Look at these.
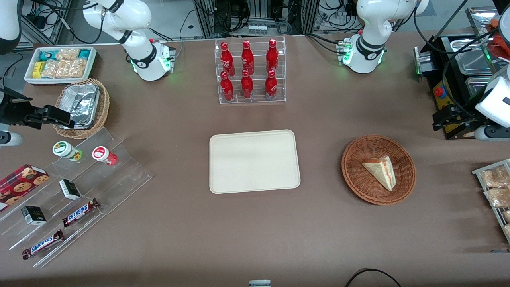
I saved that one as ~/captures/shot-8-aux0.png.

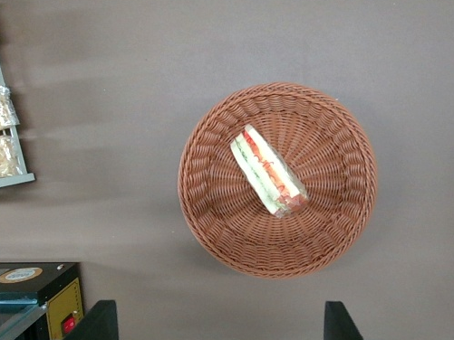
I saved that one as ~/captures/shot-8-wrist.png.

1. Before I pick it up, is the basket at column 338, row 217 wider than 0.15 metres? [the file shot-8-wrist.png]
yes
